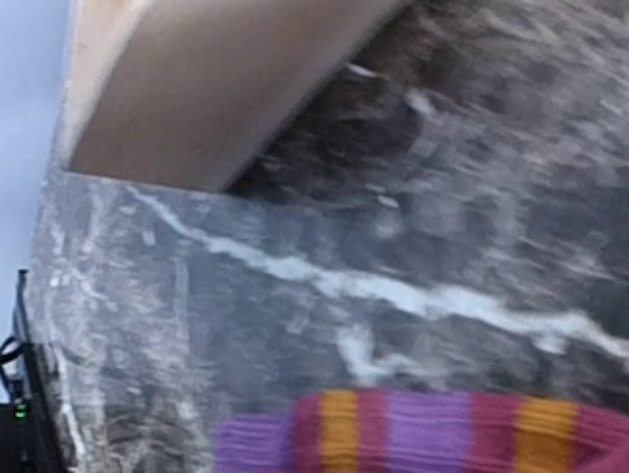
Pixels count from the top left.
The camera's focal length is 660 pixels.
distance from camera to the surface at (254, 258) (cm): 18.8
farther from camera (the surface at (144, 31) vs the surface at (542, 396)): surface at (144, 31)
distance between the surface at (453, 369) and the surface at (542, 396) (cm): 2.1
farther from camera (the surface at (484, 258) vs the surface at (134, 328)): surface at (134, 328)
